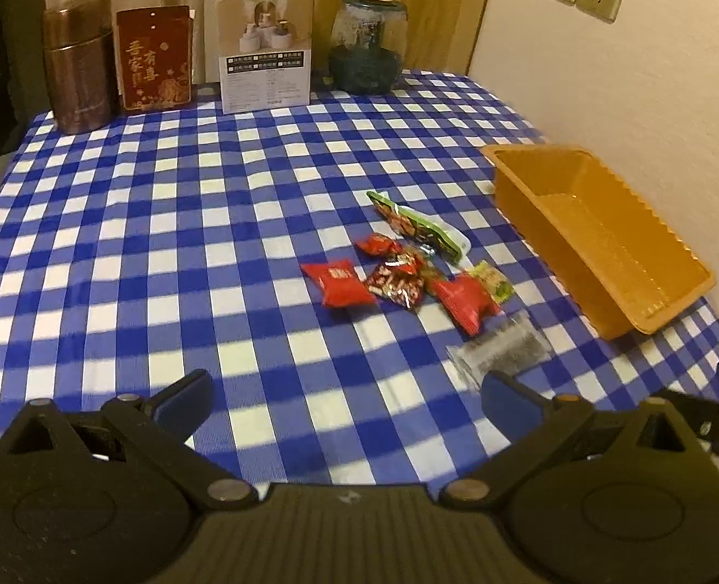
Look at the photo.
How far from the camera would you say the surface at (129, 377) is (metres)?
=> 0.260
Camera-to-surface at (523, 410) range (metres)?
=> 0.107
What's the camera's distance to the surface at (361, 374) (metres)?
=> 0.298
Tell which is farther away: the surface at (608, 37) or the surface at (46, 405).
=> surface at (608, 37)
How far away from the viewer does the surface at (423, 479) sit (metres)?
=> 0.248
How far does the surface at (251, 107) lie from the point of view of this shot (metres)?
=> 0.536
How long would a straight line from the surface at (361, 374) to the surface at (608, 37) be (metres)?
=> 0.603
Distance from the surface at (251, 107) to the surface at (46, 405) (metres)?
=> 0.557
